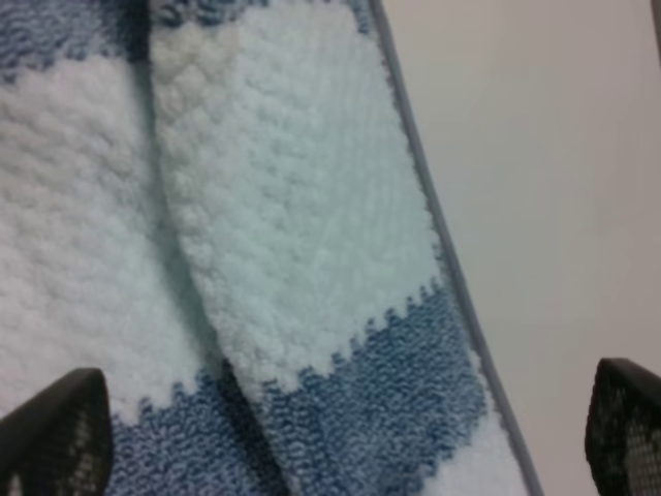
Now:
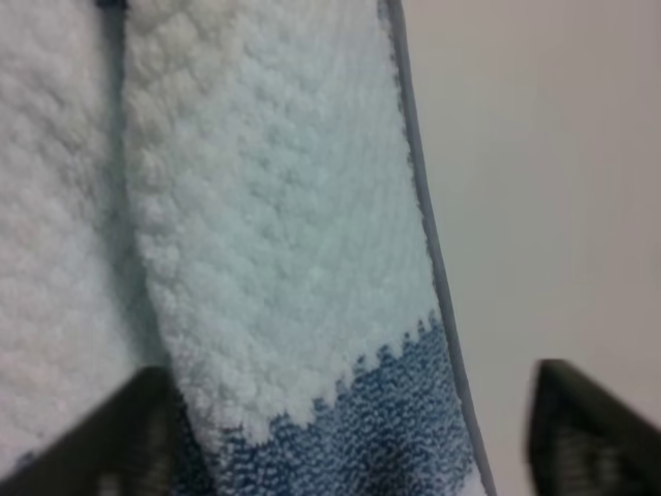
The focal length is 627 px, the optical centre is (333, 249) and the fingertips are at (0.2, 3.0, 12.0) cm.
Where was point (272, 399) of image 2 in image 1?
[298, 356]
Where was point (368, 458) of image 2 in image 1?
[386, 402]
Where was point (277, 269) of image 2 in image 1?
[290, 253]
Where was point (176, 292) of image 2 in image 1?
[213, 279]
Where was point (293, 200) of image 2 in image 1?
[298, 197]
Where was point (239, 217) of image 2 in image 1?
[256, 215]
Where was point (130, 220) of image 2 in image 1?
[173, 226]
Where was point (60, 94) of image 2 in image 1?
[109, 135]
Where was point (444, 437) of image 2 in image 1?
[454, 383]
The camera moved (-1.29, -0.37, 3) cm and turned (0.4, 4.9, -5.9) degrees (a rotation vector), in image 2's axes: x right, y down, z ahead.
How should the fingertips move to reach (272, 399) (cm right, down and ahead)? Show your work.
Same point in image 1: (298, 356)
Lens distortion: small
Corrected for the turn = (298, 356) rotated by (-0.4, -4.9, 5.9) degrees = (233, 355)
Shift in y = 355 - 399 = -44 px
Pixels from centre = 355 - 249 = 106 px
Depth = (focal length * move down - pixels from centre * move ahead) / shift = (627 * (-0.37) - 106 * 3) / (-44) = (-231.99 - 318) / (-44) = -549.99 / (-44) = 12.5 cm
Right of the camera = (x - centre x) * depth / focal length = (272 - 333) * 12.5 / 627 = -1.2 cm
Down from the camera = (y - centre y) * depth / focal length = (399 - 249) * 12.5 / 627 = 3.0 cm
From the fingertips = (right, down, depth) - fingertips = (-1.2, 3.0, 12.5) - (0.2, 3.0, 12.0) = (-1.4, 0.0, 0.5) cm
Between the fingers? yes
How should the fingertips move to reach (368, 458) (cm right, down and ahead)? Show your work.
Same point in image 1: (386, 402)
Lens distortion: small
Corrected for the turn = (386, 402) rotated by (-0.4, -4.9, 5.9) degrees = (316, 408)
Shift in x = 316 - 368 = -52 px
Pixels from centre = 316 - 333 = -17 px
Depth = (focal length * move right - pixels from centre * move ahead) / shift = (627 * (-1.29) - (-17) * 3) / (-52) = (-808.83 - (-51)) / (-52) = -757.83 / (-52) = 14.6 cm
Right of the camera = (x - centre x) * depth / focal length = (368 - 333) * 14.6 / 627 = 0.8 cm
Down from the camera = (y - centre y) * depth / focal length = (458 - 249) * 14.6 / 627 = 4.9 cm
From the fingertips = (right, down, depth) - fingertips = (0.8, 4.9, 14.6) - (0.2, 3.0, 12.0) = (0.6, 1.9, 2.6) cm
Between the fingers? no
